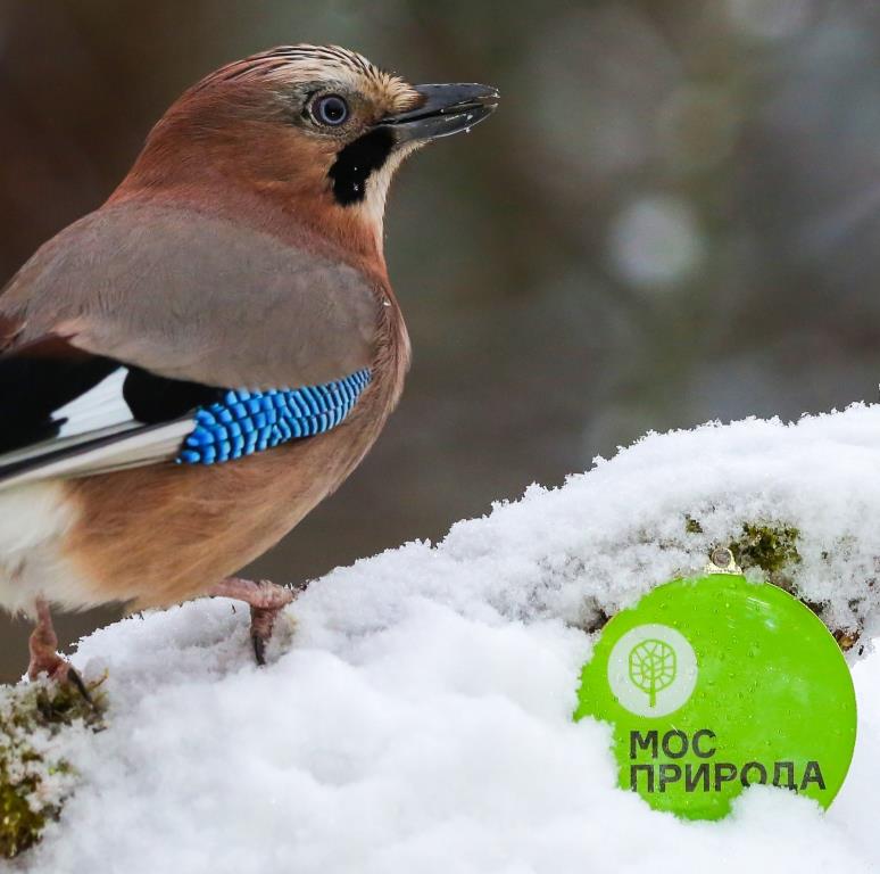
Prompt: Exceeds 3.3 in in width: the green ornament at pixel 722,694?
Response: No.

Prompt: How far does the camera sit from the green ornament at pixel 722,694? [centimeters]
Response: 41.7 cm, roughly.

